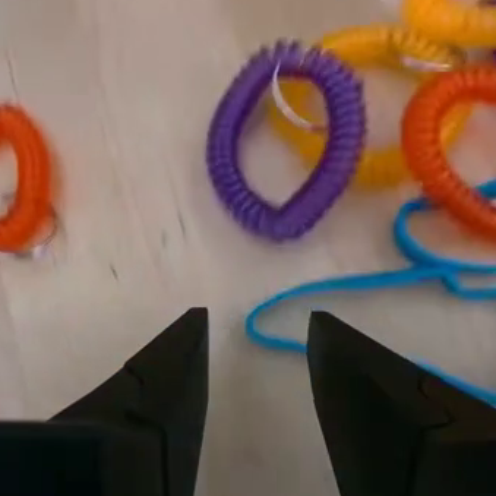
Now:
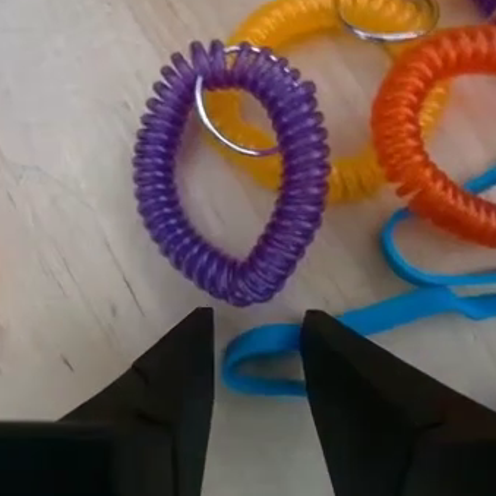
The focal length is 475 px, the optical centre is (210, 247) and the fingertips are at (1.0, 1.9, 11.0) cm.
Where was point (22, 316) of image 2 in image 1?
[88, 229]
